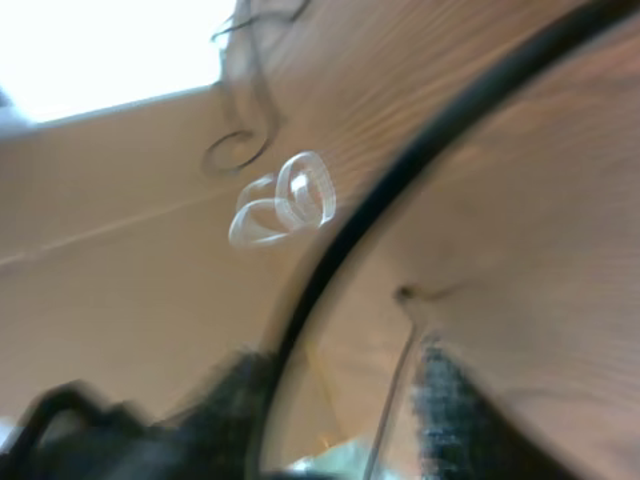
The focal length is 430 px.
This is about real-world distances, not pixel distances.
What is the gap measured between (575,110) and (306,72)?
1.127 feet

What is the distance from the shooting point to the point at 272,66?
0.592 meters

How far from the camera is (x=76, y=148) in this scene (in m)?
0.828

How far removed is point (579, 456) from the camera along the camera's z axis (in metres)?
0.312

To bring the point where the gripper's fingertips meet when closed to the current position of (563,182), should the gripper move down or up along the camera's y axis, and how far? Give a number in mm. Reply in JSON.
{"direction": "up", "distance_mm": 68}

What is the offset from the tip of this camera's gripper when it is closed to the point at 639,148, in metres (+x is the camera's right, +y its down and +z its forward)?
(0.150, -0.078, 0.105)

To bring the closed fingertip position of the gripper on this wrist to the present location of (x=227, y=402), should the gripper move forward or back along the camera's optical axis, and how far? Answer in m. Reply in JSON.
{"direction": "back", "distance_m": 0.020}

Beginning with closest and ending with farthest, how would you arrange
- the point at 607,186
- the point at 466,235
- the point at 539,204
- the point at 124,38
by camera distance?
the point at 607,186 < the point at 539,204 < the point at 466,235 < the point at 124,38

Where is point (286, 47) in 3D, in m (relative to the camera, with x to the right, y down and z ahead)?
(-0.041, -0.236, 0.529)

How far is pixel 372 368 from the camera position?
65.7 cm

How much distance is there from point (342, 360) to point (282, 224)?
280 mm

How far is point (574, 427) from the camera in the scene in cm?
30.7

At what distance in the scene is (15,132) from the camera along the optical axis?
2.625 ft

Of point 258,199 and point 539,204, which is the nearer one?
point 539,204

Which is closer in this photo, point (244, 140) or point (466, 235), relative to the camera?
point (466, 235)

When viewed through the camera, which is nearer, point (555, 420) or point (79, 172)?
point (555, 420)

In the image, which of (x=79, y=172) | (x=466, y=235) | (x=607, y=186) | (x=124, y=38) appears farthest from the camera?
(x=79, y=172)

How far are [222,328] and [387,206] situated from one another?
55.9cm

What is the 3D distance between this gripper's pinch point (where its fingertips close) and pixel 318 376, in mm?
888

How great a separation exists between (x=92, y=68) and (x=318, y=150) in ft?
1.378

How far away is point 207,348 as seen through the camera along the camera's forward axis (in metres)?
0.873

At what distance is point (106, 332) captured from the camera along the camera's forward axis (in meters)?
0.818

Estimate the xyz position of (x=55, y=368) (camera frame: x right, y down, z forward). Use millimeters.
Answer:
(-477, 232, 789)

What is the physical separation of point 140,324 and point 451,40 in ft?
2.494

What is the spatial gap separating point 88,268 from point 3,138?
27.9 centimetres

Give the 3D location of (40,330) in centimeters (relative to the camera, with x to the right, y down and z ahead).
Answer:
(-50.2, 16.2, 78.7)

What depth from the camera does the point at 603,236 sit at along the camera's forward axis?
233mm
